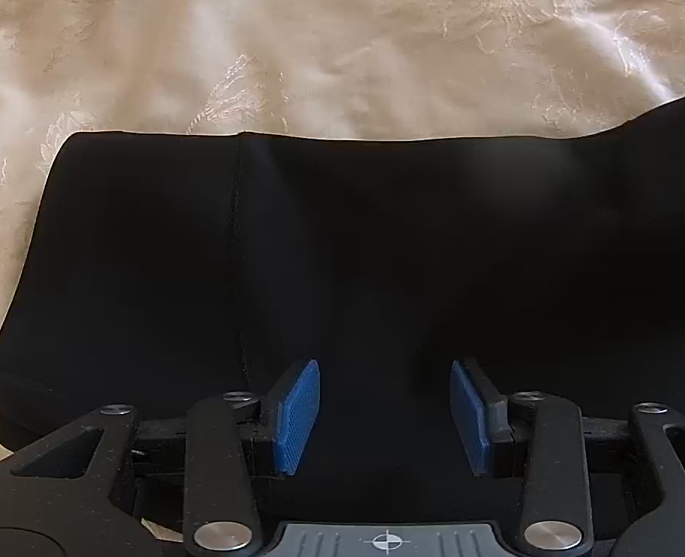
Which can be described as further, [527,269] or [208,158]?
[208,158]

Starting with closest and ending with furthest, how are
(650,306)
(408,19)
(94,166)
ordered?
(650,306)
(94,166)
(408,19)

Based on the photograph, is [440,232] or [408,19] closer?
[440,232]

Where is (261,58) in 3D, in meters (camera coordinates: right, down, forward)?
(-0.040, -0.106, 0.254)

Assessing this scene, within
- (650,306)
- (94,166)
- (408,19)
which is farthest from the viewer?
(408,19)

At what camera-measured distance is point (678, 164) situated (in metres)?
0.194

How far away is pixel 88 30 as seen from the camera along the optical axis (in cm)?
26.4

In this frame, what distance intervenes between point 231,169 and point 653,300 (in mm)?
175

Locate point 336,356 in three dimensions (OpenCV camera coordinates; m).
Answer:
(-0.002, 0.028, 0.200)

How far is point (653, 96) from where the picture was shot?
227mm

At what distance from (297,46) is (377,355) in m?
0.155

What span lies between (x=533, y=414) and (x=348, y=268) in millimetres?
120

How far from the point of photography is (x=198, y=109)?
9.76 inches

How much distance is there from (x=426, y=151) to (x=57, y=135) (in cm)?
18.0

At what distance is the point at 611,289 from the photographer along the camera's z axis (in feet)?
0.631

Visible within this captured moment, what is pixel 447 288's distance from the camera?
7.97 inches

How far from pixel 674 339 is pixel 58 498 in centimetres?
20.4

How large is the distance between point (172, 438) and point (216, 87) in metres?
0.198

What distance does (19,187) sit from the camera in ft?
0.764

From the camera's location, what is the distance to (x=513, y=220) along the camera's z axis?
20.4cm

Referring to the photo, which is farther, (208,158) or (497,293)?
(208,158)

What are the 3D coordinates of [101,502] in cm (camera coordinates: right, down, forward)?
(-3.4, 3.1, 6.8)

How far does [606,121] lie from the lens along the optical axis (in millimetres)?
226
